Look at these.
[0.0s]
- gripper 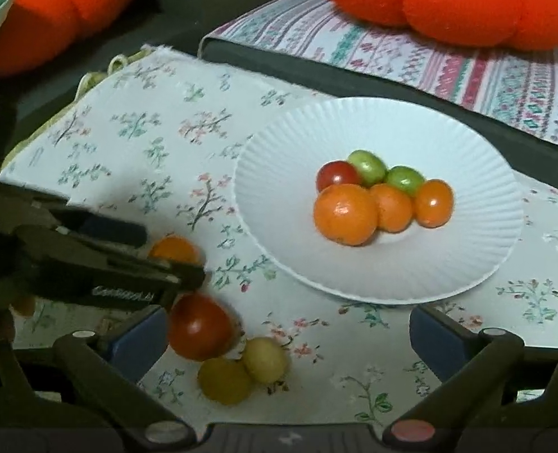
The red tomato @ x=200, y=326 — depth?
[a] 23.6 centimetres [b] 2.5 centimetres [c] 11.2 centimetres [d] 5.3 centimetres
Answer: a
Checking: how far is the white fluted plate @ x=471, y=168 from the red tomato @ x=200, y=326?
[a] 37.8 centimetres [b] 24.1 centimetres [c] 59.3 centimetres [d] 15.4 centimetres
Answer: b
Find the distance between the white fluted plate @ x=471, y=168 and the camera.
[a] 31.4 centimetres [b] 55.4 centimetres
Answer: a
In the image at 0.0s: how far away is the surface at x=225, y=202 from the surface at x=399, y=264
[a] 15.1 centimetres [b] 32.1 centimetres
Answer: a
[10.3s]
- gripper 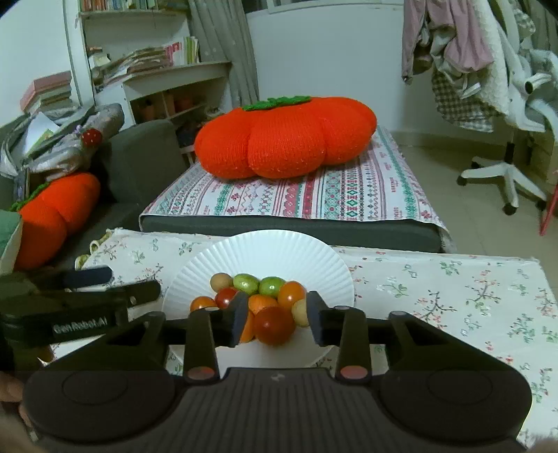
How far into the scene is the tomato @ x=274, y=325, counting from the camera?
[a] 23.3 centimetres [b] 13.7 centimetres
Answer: a
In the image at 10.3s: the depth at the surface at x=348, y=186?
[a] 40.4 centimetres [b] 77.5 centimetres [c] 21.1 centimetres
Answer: a
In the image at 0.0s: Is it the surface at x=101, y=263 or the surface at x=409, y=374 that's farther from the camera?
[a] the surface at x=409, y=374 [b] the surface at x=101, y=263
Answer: a
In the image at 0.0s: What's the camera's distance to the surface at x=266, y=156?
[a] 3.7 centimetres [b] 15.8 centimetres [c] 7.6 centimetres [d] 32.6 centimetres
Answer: d
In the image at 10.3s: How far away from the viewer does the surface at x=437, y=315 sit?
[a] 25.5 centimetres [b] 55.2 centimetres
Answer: a
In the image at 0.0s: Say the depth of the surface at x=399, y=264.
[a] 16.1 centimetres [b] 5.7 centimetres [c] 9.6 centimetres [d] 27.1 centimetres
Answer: d
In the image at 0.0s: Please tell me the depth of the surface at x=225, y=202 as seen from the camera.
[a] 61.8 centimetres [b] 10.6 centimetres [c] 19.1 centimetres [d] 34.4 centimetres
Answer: d
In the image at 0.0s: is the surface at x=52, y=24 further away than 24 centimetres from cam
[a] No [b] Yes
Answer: b
